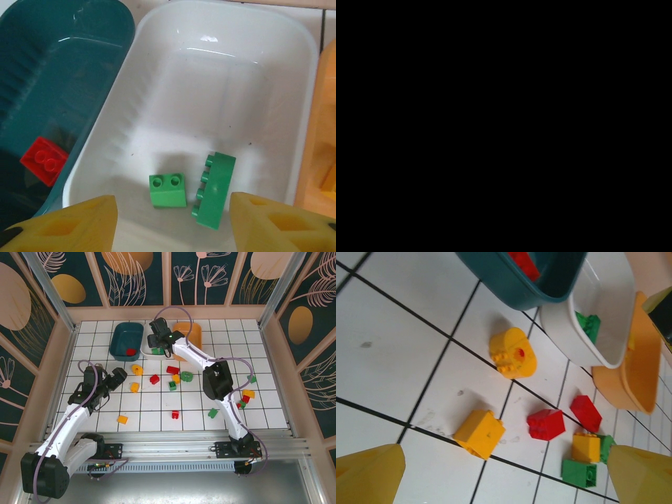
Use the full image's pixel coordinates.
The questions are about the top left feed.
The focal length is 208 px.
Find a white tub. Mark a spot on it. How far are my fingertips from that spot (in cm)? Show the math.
Where the fingertips would meet: at (172, 204), depth: about 9.3 cm
White tub: at (157, 78), depth: about 24.9 cm
Ahead = object depth - fingertip depth = 24.9 - 9.3 = 15.6 cm
Right of the fingertips: about -1.4 cm
Down from the fingertips: about -9.3 cm
Distance = sqrt(ahead^2 + right^2 + down^2) = sqrt(15.6^2 + (-1.4)^2 + (-9.3)^2) = 18.2 cm
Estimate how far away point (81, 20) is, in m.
0.253
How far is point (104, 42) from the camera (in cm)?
27.0
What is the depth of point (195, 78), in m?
0.246
